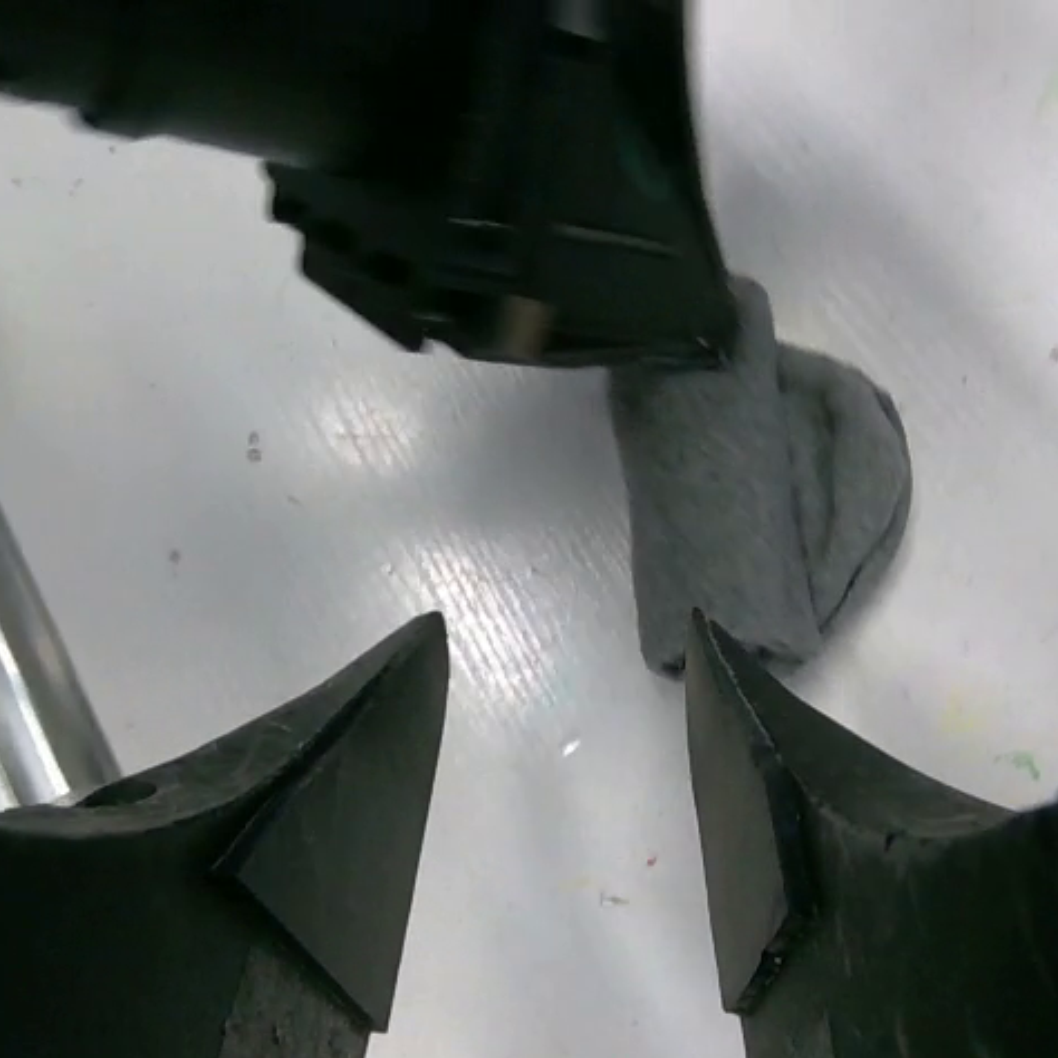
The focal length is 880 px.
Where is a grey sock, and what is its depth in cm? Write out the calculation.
Location: (766, 463)
Endpoints: (741, 279), (789, 662)
Span in the image = sqrt((789 - 741)^2 + (662 - 279)^2) = 386 px
True span ≈ 9.2 cm
Distance from the camera = focal length * true span / span in the image = 880 * 9.2 / 386 = 21.0 cm
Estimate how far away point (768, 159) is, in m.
0.243
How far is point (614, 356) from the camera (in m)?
0.179
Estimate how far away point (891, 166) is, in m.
0.236
